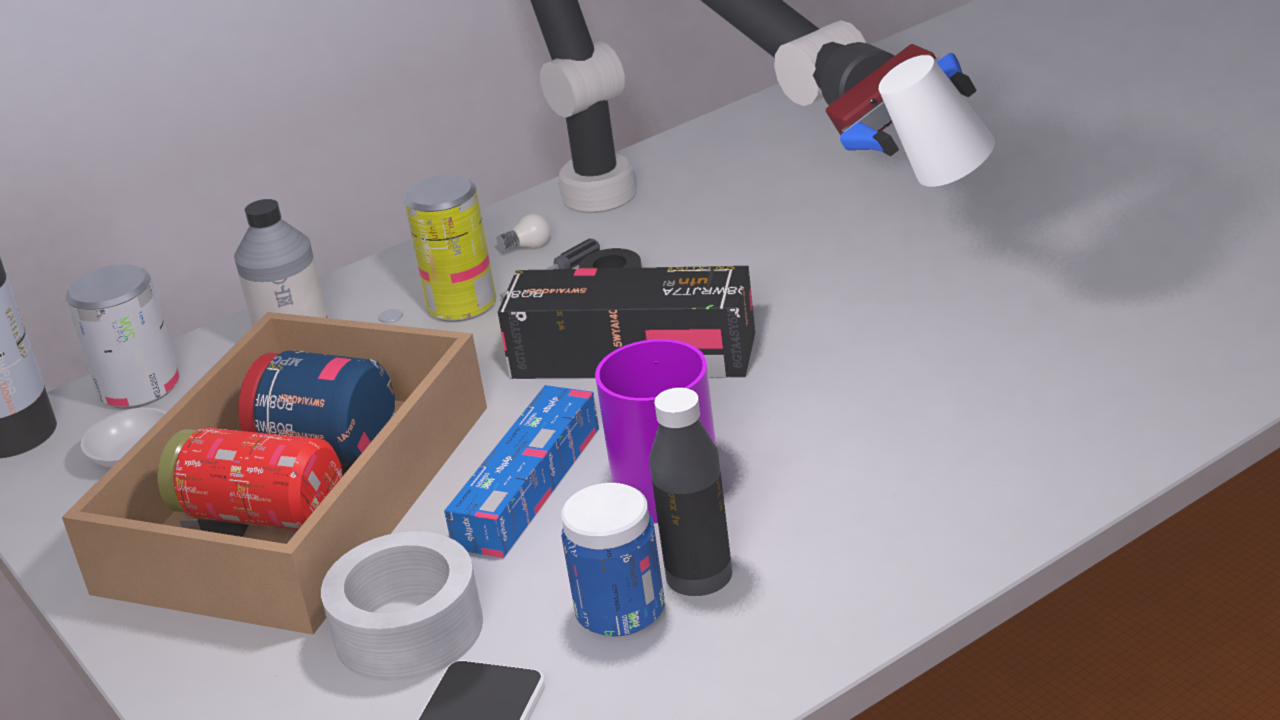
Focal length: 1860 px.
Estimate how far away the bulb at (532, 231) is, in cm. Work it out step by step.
Real size ≈ 4.9 cm
Edge pixels: (505, 250), (547, 221)
Apparent size = √((547 - 505)² + (250 - 221)²) = 51 px
Depth = focal length × real size / apparent size = 1860 × 4.9 / 51 = 178.7 cm
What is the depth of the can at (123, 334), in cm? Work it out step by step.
Real size ≈ 12.6 cm
Edge pixels: (102, 268), (145, 404)
Apparent size = √((145 - 102)² + (404 - 268)²) = 143 px
Depth = focal length × real size / apparent size = 1860 × 12.6 / 143 = 163.9 cm
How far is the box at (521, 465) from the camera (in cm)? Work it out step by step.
Real size ≈ 5.6 cm
Edge pixels: (496, 446), (553, 489)
Apparent size = √((553 - 496)² + (489 - 446)²) = 71 px
Depth = focal length × real size / apparent size = 1860 × 5.6 / 71 = 146.7 cm
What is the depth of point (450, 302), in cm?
170.4
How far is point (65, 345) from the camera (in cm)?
204.6
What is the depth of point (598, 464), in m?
1.499
